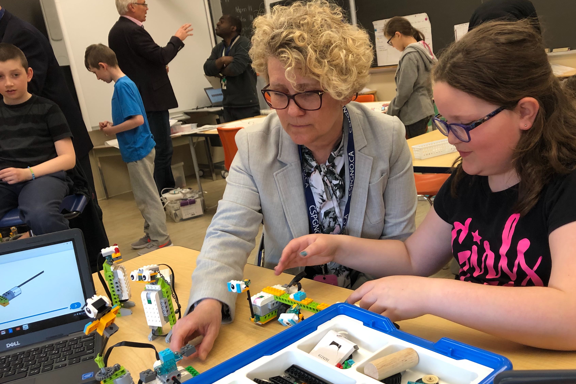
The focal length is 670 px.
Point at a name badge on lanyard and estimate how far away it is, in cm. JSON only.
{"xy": [310, 197], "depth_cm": 153.7}
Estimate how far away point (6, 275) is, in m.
1.242
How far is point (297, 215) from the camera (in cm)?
151.3
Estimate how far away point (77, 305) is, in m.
1.279
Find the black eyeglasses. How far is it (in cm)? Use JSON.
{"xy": [463, 128], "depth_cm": 117.7}
